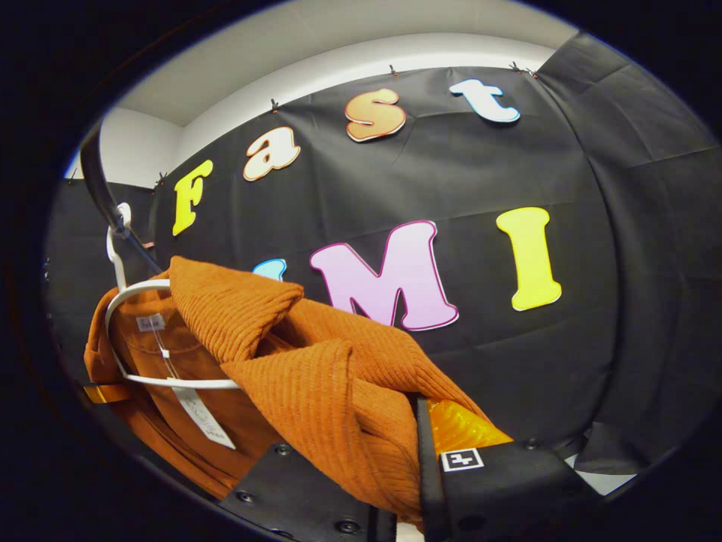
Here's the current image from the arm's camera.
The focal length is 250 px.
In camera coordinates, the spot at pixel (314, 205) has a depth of 0.650 metres.
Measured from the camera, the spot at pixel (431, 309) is 0.558 metres away.
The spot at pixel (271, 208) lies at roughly 0.683 metres from the camera.
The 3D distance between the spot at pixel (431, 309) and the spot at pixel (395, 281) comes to 0.118 metres.
